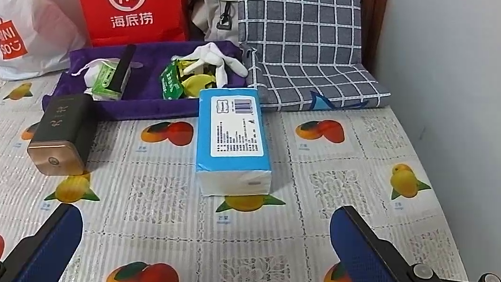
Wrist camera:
If the arm's fingers were set just wide enough for the checked grey bag @ column 299, row 14, would they be too narrow for the blue tissue pack? No
Would it be a mistake to say the checked grey bag @ column 299, row 14 is smaller than the blue tissue pack? Yes
If the camera panned left, would the purple cloth tray @ column 141, row 100's distance from the centre of the view grow? No
